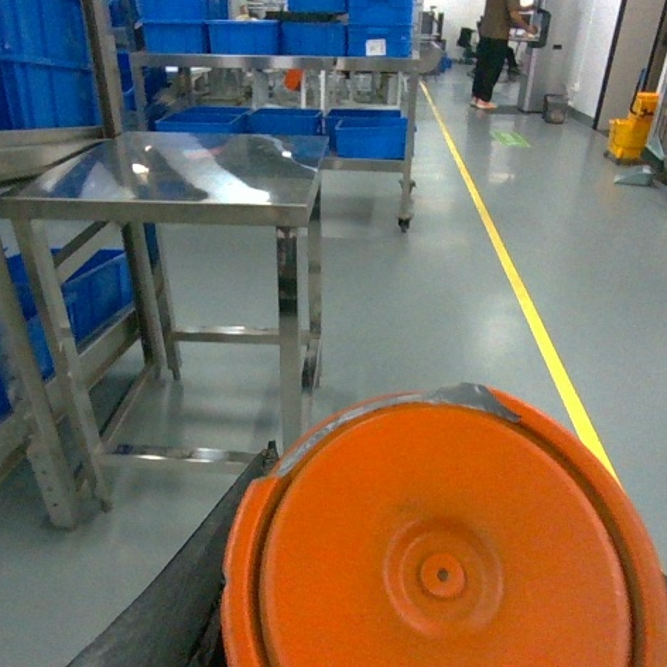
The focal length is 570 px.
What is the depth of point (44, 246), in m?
1.038
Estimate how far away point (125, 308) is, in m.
1.767
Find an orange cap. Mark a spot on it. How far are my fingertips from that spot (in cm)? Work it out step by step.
Where the fingertips would meet: at (380, 469), depth: about 10.1 cm
Orange cap: at (440, 526), depth: about 6.7 cm
Forward = object depth - fingertip depth = 6.7 - 10.1 = -3.4 cm
Right of the fingertips: about 0.4 cm
Down from the fingertips: about -0.1 cm
Distance = sqrt(forward^2 + right^2 + down^2) = sqrt((-3.4)^2 + 0.4^2 + (-0.1)^2) = 3.4 cm
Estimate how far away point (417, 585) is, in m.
0.067
